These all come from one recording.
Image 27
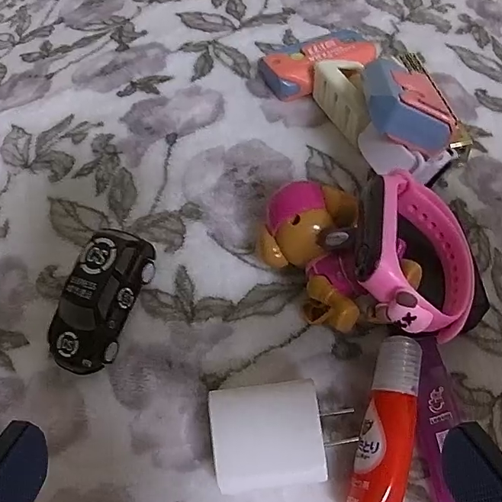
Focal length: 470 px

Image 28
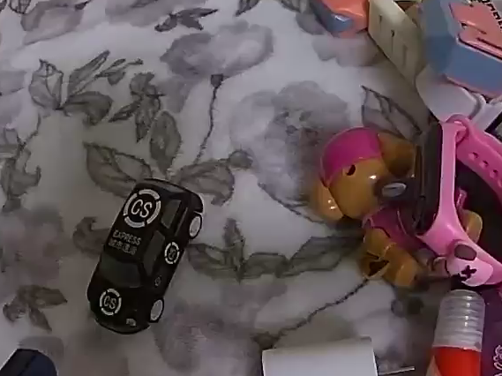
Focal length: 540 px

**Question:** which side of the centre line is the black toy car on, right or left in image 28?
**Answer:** Left

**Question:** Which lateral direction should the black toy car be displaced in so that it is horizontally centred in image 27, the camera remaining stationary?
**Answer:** Right

